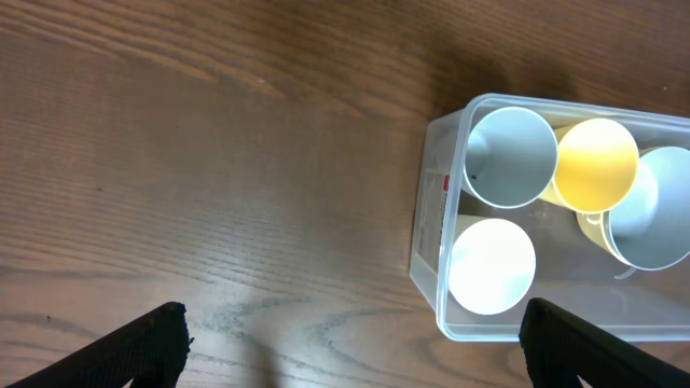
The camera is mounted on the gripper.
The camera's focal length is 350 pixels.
Where does the yellow cup located at (590, 186) sit laterally compared with the fingertips in inches?
=> right: 8.3
remaining fingertip advance to the yellow cup located at (590, 186) in inches? Digits only.
=> 8.0
